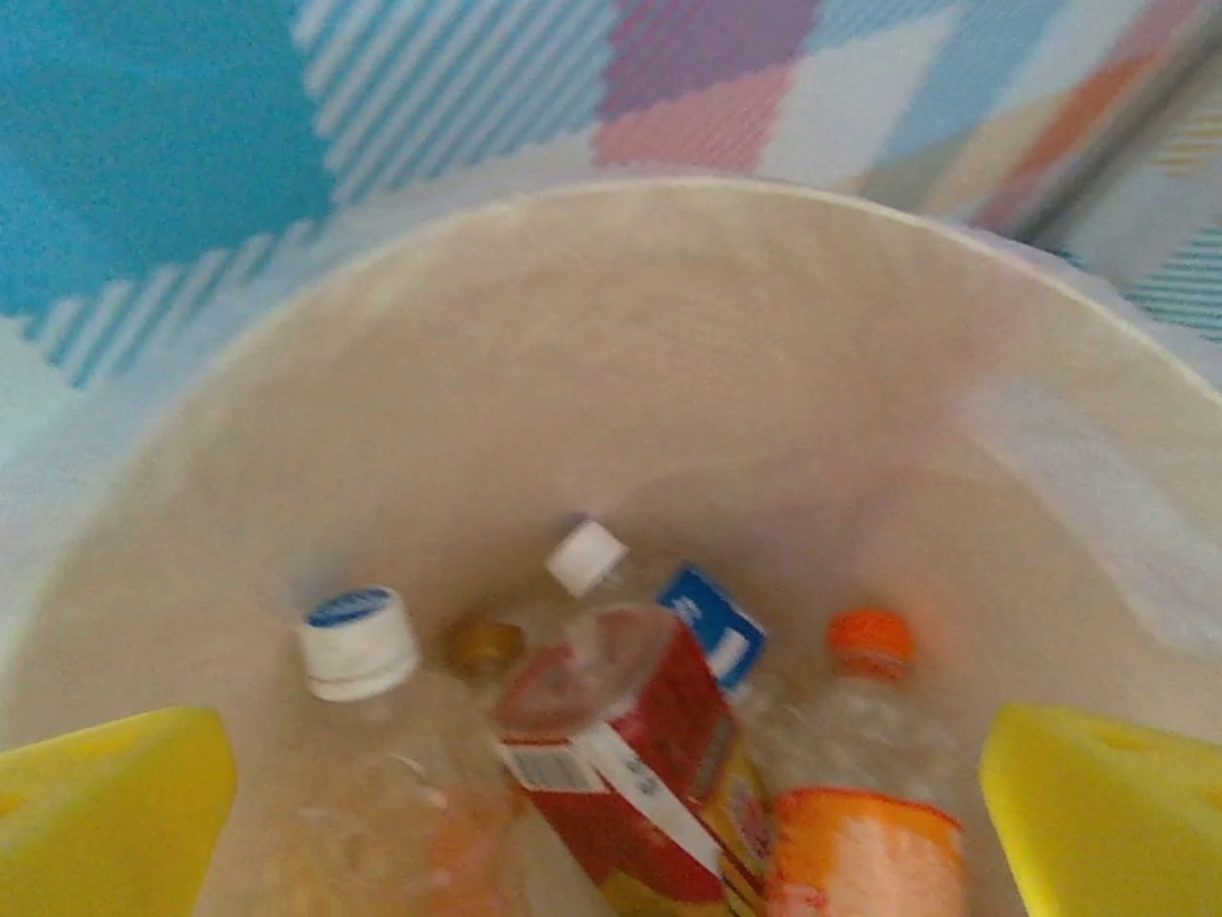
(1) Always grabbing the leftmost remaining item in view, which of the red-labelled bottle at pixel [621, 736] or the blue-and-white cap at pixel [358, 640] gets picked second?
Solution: the red-labelled bottle
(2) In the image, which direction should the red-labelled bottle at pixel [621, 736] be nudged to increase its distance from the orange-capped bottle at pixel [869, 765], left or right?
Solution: left
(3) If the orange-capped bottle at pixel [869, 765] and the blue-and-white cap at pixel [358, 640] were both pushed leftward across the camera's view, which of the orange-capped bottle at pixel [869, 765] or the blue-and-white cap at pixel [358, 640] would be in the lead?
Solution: the blue-and-white cap
